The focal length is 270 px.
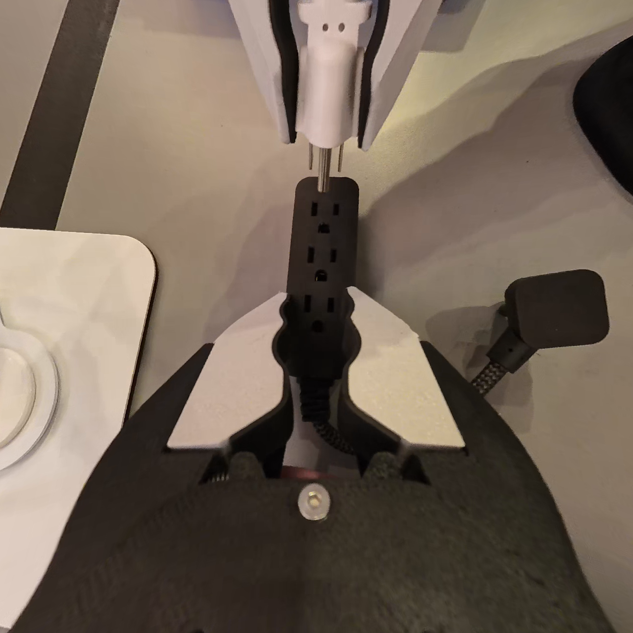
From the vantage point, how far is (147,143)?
0.20 metres

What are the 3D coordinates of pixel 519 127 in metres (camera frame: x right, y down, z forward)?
(0.140, -0.131, 0.184)

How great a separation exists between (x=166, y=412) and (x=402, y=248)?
6.19 inches

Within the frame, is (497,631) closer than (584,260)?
Yes

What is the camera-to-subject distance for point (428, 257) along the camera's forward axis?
0.17 m

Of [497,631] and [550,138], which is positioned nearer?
[497,631]

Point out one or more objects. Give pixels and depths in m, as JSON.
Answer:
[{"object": "black power strip", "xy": [322, 246], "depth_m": 0.150}, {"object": "grey table", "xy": [205, 154], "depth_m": 0.195}]

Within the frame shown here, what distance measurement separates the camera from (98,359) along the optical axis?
0.549ft

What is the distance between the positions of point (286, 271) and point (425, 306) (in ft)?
0.30

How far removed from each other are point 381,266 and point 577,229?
0.13 m

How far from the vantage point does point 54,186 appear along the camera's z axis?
0.646 ft

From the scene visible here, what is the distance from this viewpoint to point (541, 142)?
7.12 inches

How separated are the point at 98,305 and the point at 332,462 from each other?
0.584 ft

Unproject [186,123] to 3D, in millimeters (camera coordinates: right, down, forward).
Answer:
(-98, -146, 201)

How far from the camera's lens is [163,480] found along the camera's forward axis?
56 mm

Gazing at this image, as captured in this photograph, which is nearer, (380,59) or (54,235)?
(380,59)

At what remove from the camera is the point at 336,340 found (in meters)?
0.14

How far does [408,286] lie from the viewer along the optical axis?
0.17m
